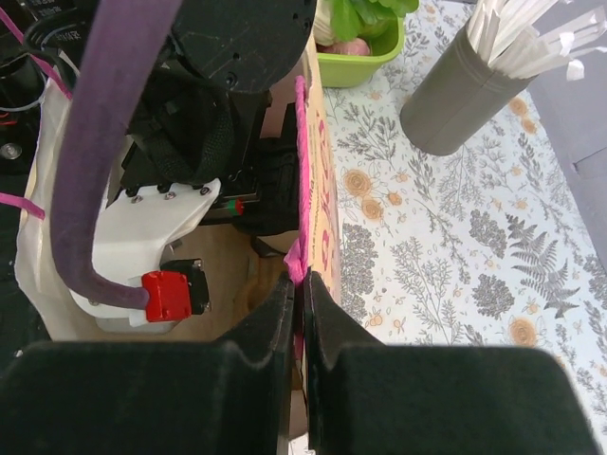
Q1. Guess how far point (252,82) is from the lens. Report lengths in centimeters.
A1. 11.3cm.

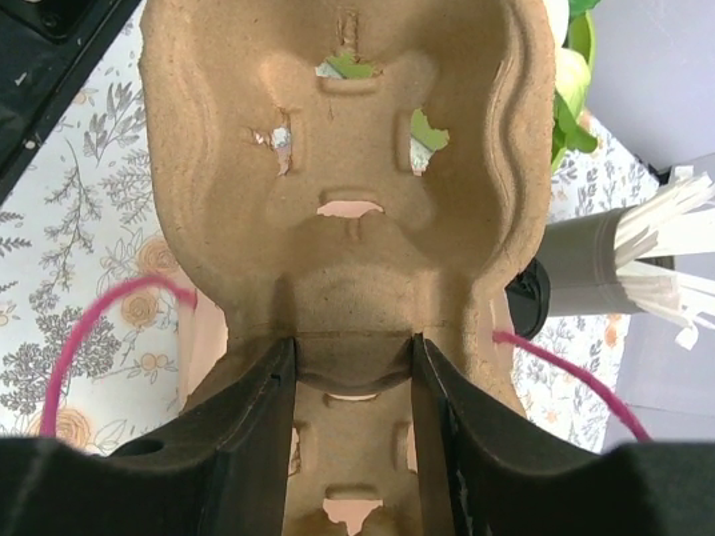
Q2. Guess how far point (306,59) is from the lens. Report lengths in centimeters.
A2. 16.4cm.

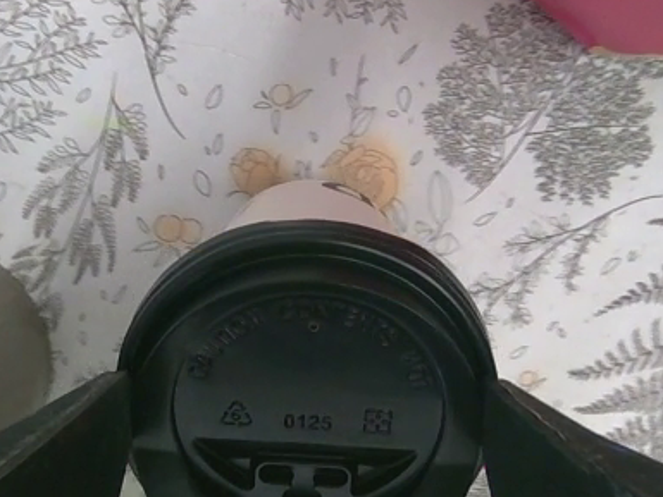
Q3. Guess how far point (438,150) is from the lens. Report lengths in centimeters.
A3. 25.7cm.

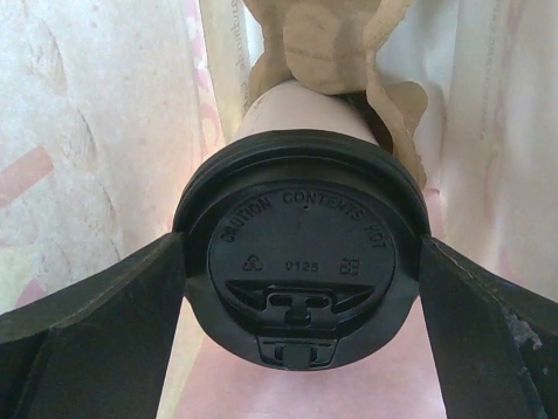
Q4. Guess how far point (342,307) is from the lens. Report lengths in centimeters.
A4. 15.4cm.

